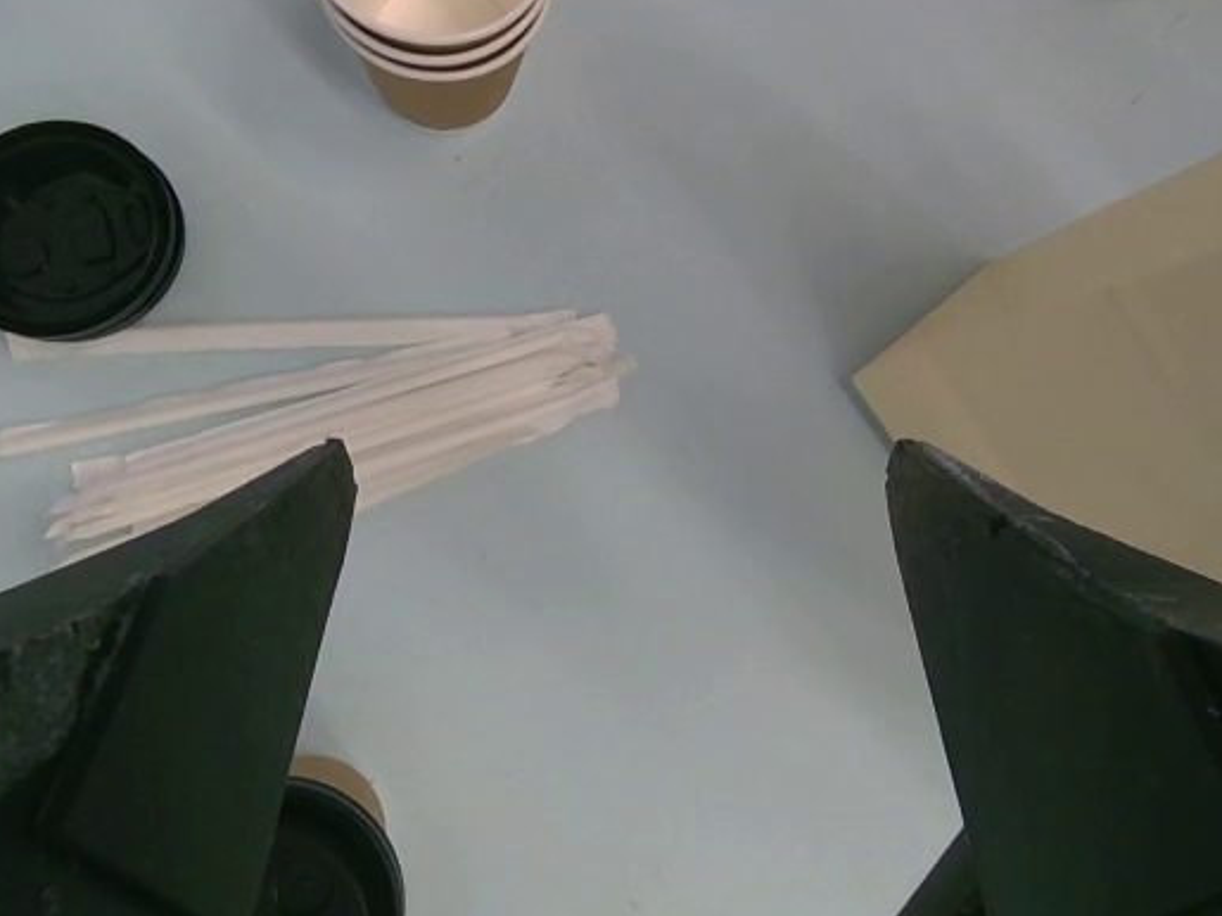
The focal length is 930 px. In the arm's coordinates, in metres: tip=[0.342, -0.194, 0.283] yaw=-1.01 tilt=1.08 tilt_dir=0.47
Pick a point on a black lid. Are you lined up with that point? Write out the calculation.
Black lid: at (58, 221)
Where the gripper would land if lowered vertically: (533, 513)
Offset right in the image ~ -0.202 m
Offset up in the image ~ 0.122 m
Image right, in the arm's axes = (cos(yaw), sin(yaw)) = (cos(-1.01), sin(-1.01)) = (0.532, -0.847)
Image up, in the arm's axes = (-sin(yaw), cos(yaw)) = (0.847, 0.532)
Move = offset right * image right + offset up * image up = -0.202 * (0.532, -0.847) + 0.122 * (0.847, 0.532) = (-0.004, 0.236) m
Goal = tip + move = (0.342, -0.194) + (-0.004, 0.236) = (0.338, 0.042) m
Distance to move = sqrt((-0.004)**2 + 0.236**2) = 0.236 m
Lined up (within 0.02 m)? 0.236 >= 0.02, so no
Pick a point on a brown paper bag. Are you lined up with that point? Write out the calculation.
Brown paper bag: at (1154, 380)
Where the gripper would land if lowered vertically: (533, 513)
Offset right in the image ~ 0.189 m
Offset up in the image ~ 0.036 m
Image right, in the arm's axes = (cos(yaw), sin(yaw)) = (cos(-1.01), sin(-1.01)) = (0.532, -0.847)
Image up, in the arm's axes = (-sin(yaw), cos(yaw)) = (0.847, 0.532)
Move = offset right * image right + offset up * image up = 0.189 * (0.532, -0.847) + 0.036 * (0.847, 0.532) = (0.131, -0.141) m
Goal = tip + move = (0.342, -0.194) + (0.131, -0.141) = (0.473, -0.335) m
Distance to move = sqrt(0.131**2 + (-0.141)**2) = 0.192 m
Lined up (within 0.02 m)? 0.192 >= 0.02, so no
